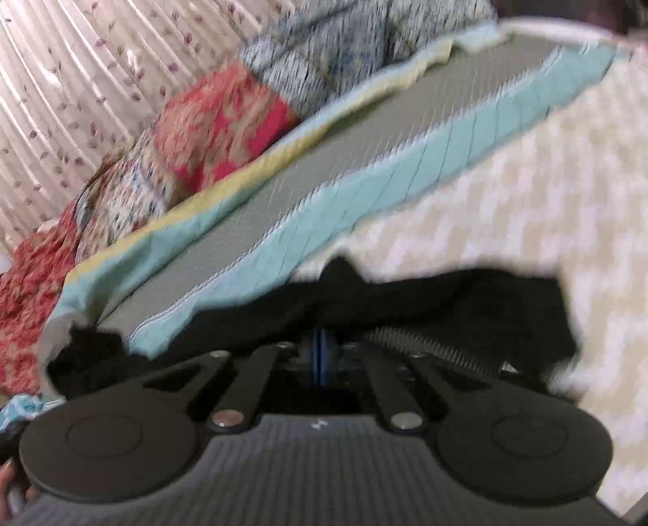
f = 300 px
- Which lies at a shorter distance from the camera: pixel (534, 158) or pixel (216, 236)?
= pixel (534, 158)
- Which lies at a shorter distance from the camera: pixel (358, 72) or pixel (157, 98)?
= pixel (358, 72)
- Which lies at a shorter distance from the camera: pixel (365, 240) or pixel (375, 421)?
= pixel (375, 421)
- In this picture, how far from the camera is pixel (388, 129) (cm)? A rough figure will do. Just the number.
= 31
- Distance from pixel (157, 98) to pixel (388, 129) (cm)? A rough figure will do. Just the number.
= 97
- Estimate the real-world distance between pixel (216, 236) and pixel (358, 72). Use cm. A rough figure will do. Just the number.
= 37
